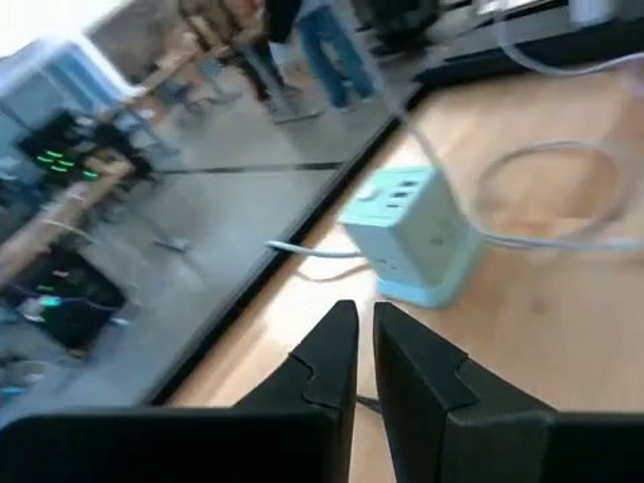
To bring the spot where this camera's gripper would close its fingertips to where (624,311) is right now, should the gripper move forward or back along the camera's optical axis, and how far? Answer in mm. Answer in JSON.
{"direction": "forward", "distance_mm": 149}

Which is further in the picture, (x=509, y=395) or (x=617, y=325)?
(x=617, y=325)

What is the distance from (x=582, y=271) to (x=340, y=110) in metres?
3.354

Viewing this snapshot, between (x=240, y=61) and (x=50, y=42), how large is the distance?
1.811 m

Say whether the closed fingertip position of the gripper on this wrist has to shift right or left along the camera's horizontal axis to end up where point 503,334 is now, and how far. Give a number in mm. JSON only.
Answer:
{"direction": "right", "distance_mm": 113}

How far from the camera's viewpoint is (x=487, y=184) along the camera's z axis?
16.31 inches

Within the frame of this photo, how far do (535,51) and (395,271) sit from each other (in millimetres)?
333

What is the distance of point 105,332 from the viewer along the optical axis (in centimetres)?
290.8

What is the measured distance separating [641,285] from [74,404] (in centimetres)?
288.3

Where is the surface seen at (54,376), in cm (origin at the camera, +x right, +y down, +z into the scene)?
(-178.7, 90.1, 288.1)

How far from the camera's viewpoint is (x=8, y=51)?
147.84 inches

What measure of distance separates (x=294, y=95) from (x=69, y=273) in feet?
8.352

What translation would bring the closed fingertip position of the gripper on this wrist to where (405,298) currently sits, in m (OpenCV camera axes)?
(0.058, 0.027, 0.249)

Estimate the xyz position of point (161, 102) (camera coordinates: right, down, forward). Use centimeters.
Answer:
(-173.3, -150.0, 470.3)

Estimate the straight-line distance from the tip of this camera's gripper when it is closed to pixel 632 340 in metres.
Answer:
0.219

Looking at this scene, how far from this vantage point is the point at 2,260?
8.515 ft

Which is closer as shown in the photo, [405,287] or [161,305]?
[405,287]

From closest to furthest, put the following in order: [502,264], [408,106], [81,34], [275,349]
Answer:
[502,264] → [275,349] → [408,106] → [81,34]

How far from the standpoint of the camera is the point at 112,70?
4324mm

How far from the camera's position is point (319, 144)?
322.6 cm

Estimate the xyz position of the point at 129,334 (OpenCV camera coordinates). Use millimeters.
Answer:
(-1210, 587, 2726)

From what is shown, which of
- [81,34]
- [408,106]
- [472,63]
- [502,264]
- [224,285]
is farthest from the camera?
[81,34]

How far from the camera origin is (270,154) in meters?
3.620

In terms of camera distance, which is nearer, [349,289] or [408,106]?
[349,289]

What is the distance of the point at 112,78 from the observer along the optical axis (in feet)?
14.188

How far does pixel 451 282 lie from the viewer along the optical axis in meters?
0.336

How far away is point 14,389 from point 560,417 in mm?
3874
